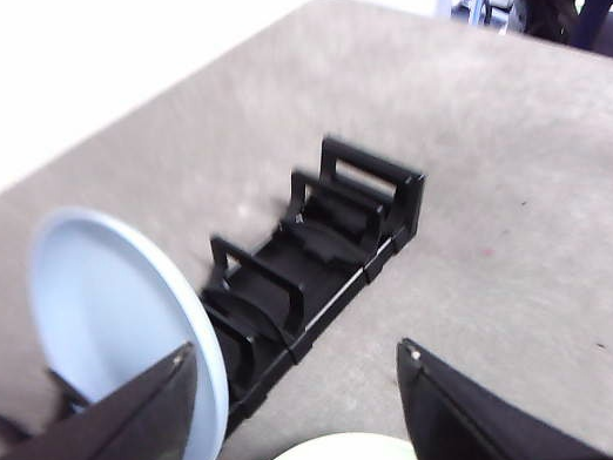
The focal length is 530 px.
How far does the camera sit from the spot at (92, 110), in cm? about 73.1 centimeters
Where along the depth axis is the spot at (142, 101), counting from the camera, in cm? about 79.1 centimeters
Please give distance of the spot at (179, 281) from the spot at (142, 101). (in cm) about 55.5 centimeters
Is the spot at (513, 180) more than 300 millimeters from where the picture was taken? yep
